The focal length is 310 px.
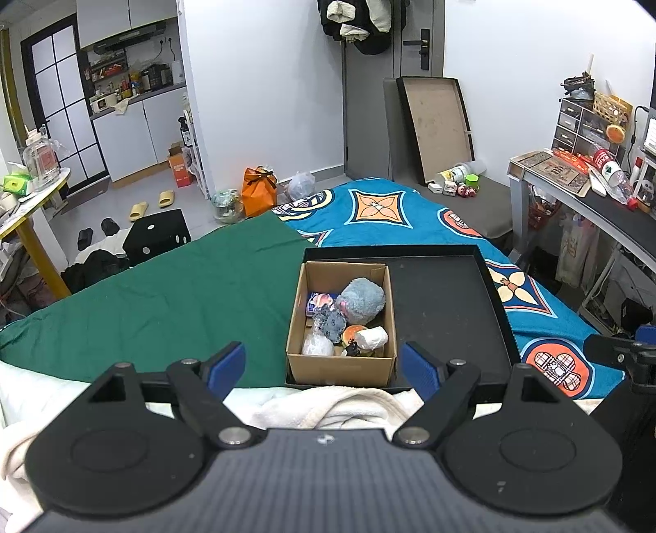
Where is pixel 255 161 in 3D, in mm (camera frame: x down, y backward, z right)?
(-662, -1689, -405)

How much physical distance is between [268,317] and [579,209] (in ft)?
2.308

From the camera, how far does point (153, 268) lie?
0.723 metres

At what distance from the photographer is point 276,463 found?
0.165 ft

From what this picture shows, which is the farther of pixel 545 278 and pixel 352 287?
pixel 545 278

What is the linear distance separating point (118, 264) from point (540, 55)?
1938 millimetres

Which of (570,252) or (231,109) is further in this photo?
(231,109)

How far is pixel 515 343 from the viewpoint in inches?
18.14

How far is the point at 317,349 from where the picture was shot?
456mm

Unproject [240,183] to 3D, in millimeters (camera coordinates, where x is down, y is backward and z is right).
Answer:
(-536, -1719, -502)

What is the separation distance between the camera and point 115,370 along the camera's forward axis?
7.9 centimetres

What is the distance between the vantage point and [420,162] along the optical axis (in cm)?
99.7

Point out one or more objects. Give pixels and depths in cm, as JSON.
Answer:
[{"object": "green sheet", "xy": [163, 303], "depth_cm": 63.6}, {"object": "tray", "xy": [446, 303], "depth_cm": 58.0}, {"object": "fluffy grey-blue plush", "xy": [363, 299], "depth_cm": 49.2}, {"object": "cream blanket", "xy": [328, 405], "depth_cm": 37.1}, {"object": "box", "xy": [342, 364], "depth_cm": 40.2}]

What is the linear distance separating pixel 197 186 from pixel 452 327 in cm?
205.2

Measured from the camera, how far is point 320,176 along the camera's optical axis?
6.474ft

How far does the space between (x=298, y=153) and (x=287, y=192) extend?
0.291 metres

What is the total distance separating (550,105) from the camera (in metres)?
0.706

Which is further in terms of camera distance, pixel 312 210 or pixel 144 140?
pixel 144 140
